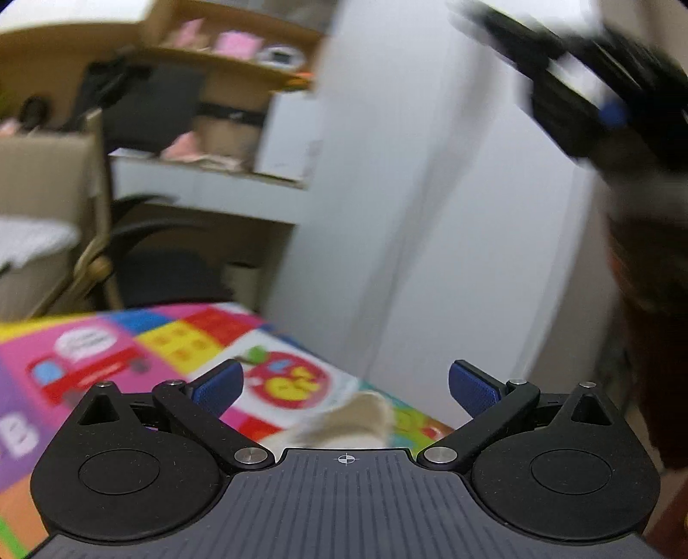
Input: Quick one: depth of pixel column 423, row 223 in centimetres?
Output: 76.5 cm
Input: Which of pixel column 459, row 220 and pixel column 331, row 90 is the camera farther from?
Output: Pixel column 331, row 90
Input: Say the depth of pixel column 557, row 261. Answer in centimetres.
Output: 45.4 cm
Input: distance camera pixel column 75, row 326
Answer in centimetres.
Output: 30.6 cm
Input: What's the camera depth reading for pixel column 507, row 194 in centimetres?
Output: 54.8 cm
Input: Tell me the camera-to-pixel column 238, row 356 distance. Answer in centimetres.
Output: 42.7 cm
